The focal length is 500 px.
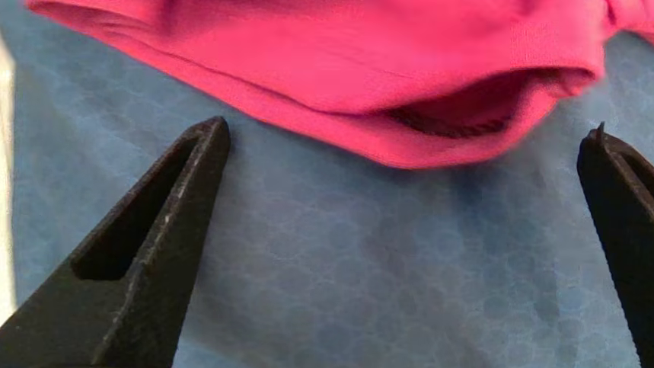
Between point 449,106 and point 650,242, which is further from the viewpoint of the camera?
point 449,106

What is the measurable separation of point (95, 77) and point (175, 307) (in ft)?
0.243

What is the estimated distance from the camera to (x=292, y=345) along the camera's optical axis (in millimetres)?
122

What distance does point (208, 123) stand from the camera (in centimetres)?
12.2

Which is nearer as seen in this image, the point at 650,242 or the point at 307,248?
the point at 650,242

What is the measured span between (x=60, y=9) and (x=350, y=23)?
2.91 inches

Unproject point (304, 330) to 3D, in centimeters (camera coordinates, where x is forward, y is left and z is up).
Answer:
(12.2, 0.5, -3.5)

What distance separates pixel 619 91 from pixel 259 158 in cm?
10.9

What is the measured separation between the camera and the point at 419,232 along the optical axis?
0.426 feet

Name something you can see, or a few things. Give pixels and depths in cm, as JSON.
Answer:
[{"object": "honeycomb-patterned sheet", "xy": [372, 302], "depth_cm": 12.4}]

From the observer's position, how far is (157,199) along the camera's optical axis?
0.101m

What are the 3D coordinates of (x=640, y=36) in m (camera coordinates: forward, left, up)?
(0.144, -0.098, 0.046)

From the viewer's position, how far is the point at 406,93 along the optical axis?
0.115m

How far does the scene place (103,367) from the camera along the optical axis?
6.5 cm

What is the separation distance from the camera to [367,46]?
0.121 meters

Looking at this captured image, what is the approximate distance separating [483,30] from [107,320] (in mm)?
98

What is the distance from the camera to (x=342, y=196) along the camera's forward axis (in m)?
0.126
